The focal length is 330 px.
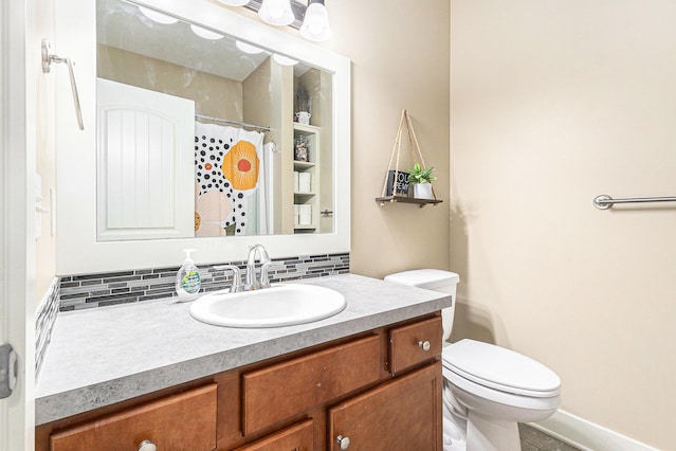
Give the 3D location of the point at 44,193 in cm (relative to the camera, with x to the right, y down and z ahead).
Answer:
(-66, -7, 75)

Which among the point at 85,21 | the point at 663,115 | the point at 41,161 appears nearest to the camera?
the point at 41,161

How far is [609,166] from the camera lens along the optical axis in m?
1.50

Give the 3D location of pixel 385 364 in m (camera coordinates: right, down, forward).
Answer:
(0.14, 0.41, 0.97)

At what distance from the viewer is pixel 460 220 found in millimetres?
2083

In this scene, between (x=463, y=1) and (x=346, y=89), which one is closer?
(x=346, y=89)

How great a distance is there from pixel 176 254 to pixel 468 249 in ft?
5.34

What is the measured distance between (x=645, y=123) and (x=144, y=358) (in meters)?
1.95

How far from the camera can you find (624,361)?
1.47m

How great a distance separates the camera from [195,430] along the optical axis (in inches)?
25.1

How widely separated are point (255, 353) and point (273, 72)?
1117 millimetres

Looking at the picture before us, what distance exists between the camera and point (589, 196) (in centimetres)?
156

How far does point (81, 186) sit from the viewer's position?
0.96m

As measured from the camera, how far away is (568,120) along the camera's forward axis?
1622 mm

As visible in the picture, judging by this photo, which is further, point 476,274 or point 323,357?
point 476,274

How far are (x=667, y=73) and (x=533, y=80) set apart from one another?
0.52 m

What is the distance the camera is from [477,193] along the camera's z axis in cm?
200

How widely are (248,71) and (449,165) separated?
1369 millimetres

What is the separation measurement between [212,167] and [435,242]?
136 cm

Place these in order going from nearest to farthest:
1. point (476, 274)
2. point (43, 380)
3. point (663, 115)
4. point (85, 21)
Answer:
point (43, 380) → point (85, 21) → point (663, 115) → point (476, 274)

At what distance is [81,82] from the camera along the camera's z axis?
0.97 m

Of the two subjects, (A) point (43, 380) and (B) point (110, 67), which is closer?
(A) point (43, 380)

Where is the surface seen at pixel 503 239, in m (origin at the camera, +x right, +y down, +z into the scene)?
(0.93, 0.08, 1.88)
